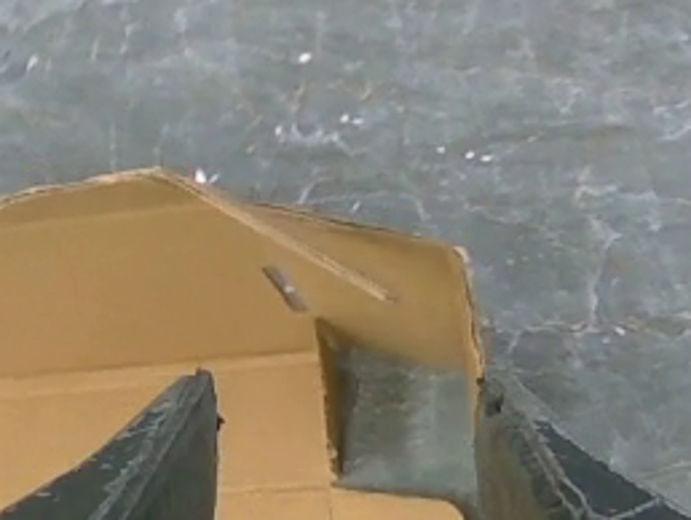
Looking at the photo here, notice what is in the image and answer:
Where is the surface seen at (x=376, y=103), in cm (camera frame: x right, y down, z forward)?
(1.4, -7.2, 48.6)

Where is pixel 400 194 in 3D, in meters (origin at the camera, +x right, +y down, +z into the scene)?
(0.025, -0.029, 0.471)

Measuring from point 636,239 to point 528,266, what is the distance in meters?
0.047

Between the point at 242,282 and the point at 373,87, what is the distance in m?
0.185

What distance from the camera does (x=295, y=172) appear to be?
0.482 m

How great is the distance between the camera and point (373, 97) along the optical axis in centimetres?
48.7

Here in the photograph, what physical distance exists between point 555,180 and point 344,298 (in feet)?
0.515

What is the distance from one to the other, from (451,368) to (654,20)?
18.6cm

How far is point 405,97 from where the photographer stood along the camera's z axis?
1.589 feet

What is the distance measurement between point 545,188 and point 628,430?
4.35 inches

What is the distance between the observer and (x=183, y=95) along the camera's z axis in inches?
19.79

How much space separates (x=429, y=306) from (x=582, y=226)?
0.472 feet

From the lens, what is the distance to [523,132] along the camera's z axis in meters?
0.471

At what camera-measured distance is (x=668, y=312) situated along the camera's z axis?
43.8 centimetres

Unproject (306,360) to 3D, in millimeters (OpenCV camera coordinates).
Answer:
(-17, 44, 452)

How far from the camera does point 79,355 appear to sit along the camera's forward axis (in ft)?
1.409

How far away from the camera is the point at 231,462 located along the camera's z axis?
17.55 inches

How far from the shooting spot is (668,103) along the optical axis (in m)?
0.464
